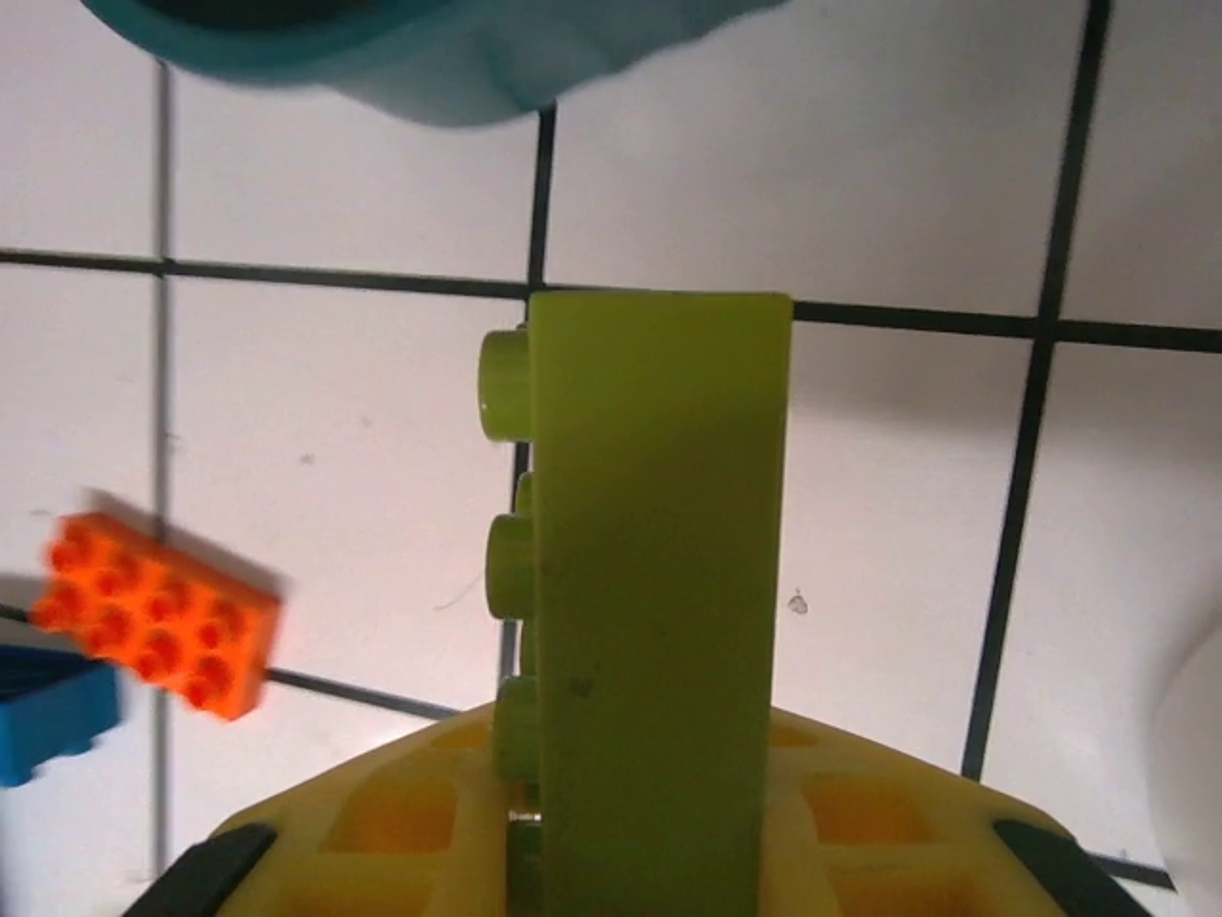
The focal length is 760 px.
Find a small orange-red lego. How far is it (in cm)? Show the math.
Pixel: (142, 606)
Edge pixels: (132, 668), (186, 556)
Size in pixels = sqrt((186 - 132)^2 + (668 - 556)^2) = 124 px
Actual size ≈ 3.0 cm
Distance from the camera = focal length * actual size / size in pixels = 760 * 3.0 / 124 = 18.4 cm
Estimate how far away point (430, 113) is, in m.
0.15
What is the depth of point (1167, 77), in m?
0.13
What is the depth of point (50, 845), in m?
0.22
